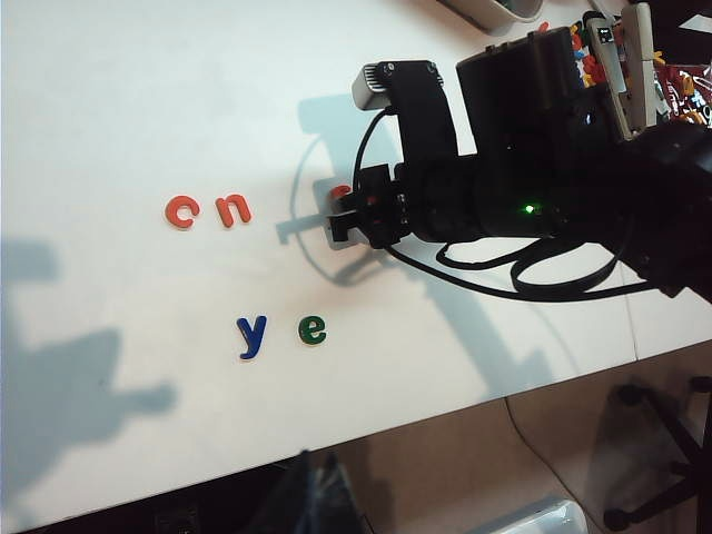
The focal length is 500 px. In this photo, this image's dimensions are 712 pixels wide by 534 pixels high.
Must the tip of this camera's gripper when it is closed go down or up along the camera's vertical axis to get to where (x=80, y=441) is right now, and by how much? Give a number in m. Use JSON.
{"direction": "down", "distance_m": 0.077}

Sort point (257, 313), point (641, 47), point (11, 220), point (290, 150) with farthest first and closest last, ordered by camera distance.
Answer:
1. point (641, 47)
2. point (290, 150)
3. point (257, 313)
4. point (11, 220)

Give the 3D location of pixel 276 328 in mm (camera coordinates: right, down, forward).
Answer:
(-72, 49, 410)

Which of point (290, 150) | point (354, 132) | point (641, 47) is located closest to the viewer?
point (290, 150)

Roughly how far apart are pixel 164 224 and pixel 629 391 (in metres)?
1.765

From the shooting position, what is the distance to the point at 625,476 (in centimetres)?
167.3

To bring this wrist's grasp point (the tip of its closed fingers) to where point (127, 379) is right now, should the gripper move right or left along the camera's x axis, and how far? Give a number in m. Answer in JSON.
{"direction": "left", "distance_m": 0.157}

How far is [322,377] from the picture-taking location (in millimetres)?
422

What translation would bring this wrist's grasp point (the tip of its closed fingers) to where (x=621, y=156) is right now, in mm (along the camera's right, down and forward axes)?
(128, -90, 140)

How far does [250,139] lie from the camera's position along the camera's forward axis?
0.421 meters

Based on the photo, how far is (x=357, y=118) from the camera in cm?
47.3

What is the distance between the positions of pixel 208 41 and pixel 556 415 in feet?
4.932

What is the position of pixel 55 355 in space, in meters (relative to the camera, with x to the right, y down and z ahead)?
(-0.206, 0.058, 0.338)

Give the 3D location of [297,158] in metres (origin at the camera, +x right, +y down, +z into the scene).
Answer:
(-0.059, -0.096, 0.439)

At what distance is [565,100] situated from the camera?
0.838ft

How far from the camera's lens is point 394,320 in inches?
18.21

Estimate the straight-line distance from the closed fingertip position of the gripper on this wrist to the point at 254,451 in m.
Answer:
0.320

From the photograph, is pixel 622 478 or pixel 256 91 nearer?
pixel 256 91

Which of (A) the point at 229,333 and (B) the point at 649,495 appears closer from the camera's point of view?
(A) the point at 229,333

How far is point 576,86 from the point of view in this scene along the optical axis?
26.0 cm

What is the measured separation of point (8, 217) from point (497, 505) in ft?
4.687

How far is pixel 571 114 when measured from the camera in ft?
0.831

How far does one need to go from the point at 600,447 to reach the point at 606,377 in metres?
0.226

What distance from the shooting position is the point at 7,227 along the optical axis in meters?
0.335

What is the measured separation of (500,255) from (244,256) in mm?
272

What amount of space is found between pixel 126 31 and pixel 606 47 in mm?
562

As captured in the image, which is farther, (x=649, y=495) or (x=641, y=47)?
(x=649, y=495)
